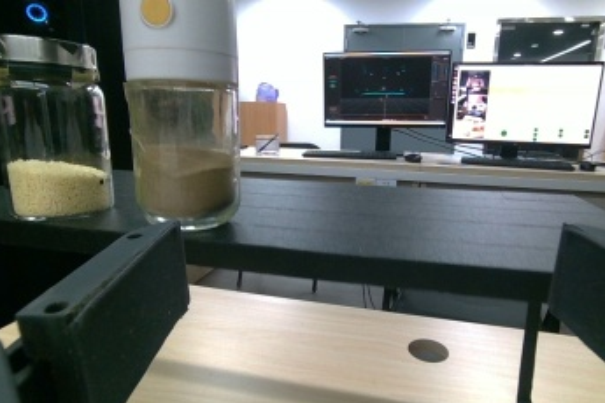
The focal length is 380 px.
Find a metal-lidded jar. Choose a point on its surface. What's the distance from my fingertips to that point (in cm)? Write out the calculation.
Where the fingertips would meet: at (362, 231), depth ≈ 11.2 cm
Metal-lidded jar: at (39, 79), depth ≈ 21.4 cm
Forward = object depth - fingertip depth = 21.4 - 11.2 = 10.2 cm
Right of the fingertips ≈ -17.5 cm
Down from the fingertips ≈ -8.0 cm
Straight-line distance = √(forward² + right² + down²) = √(10.2² + (-17.5)² + (-8.0)²) = 21.8 cm
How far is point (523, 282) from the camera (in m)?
0.17
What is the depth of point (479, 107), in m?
1.67
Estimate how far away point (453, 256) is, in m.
0.18
